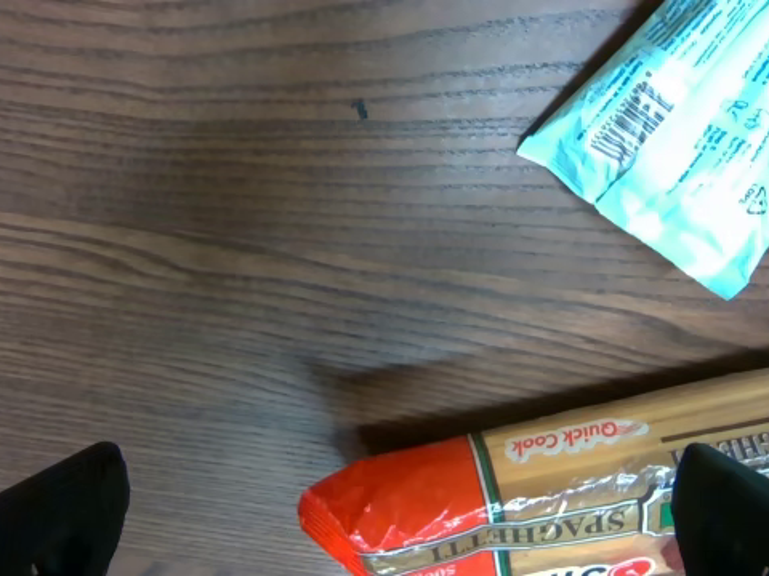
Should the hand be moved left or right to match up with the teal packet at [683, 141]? Right.
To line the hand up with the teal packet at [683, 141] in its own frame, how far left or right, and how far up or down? Right by 9.1 centimetres, up by 4.3 centimetres.
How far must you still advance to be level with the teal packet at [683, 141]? 9.4 centimetres.
